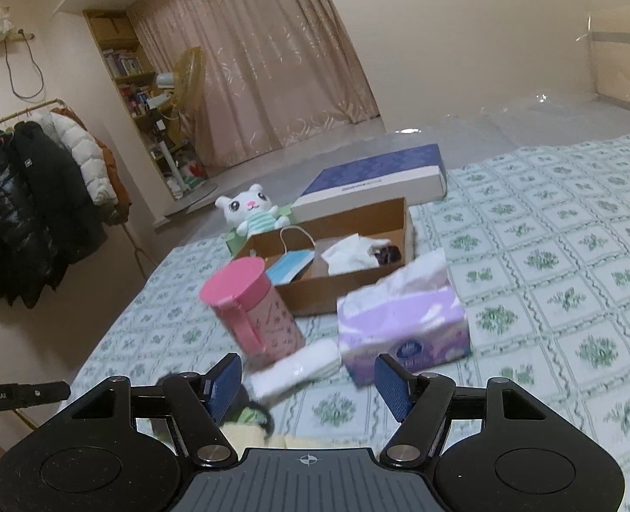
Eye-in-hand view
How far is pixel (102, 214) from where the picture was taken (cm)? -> around 114.4 cm
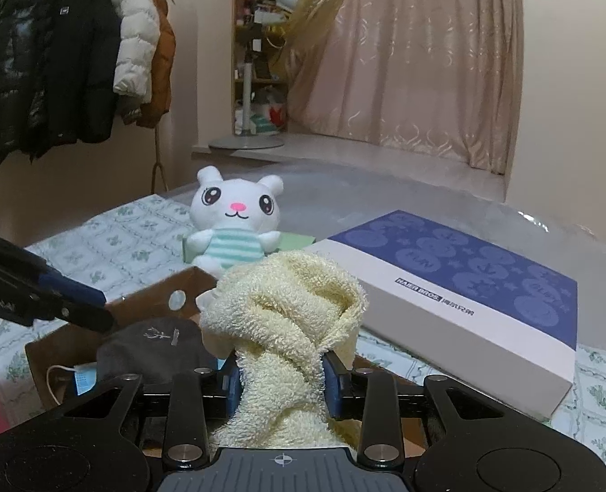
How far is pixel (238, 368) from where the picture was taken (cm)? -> around 11.6 cm
